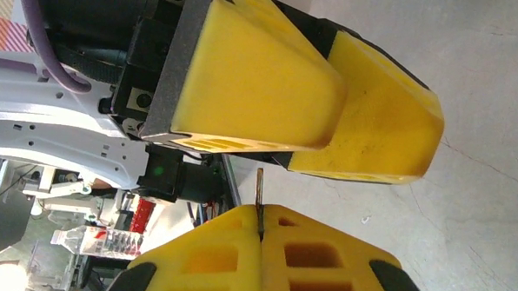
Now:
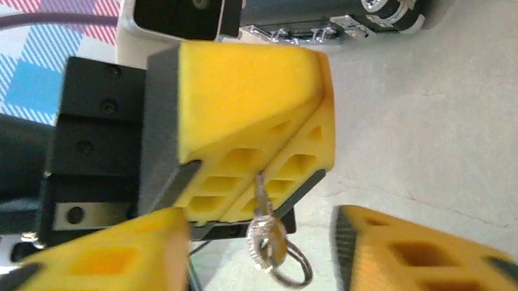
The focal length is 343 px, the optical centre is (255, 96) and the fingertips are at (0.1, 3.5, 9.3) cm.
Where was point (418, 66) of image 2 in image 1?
out of view
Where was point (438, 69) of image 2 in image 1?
out of view
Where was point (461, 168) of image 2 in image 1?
[511, 124]
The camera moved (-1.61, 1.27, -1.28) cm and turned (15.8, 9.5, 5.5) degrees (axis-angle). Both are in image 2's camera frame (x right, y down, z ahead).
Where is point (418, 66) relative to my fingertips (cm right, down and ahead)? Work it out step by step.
Same point in image 1: out of view, so can't triangulate
Estimated depth ≈ 28.1 cm
Right of the camera ≈ 13.5 cm
Down from the camera ≈ -2.5 cm
From the fingertips = (right, down, depth) − fingertips = (13.5, -2.5, 28.1) − (0.1, 3.5, 9.3) = (13.4, -6.0, 18.8) cm
Would the fingertips close on that exact spot? no
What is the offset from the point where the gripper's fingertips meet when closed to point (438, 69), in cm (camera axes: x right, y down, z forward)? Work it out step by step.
Same point in image 1: out of view, so can't triangulate
Estimated depth ≈ 26.5 cm
Right of the camera ≈ 14.3 cm
Down from the camera ≈ -2.2 cm
From the fingertips = (right, down, depth) − fingertips = (14.3, -2.2, 26.5) − (0.1, 3.5, 9.3) = (14.2, -5.7, 17.2) cm
Would the fingertips close on that exact spot? no
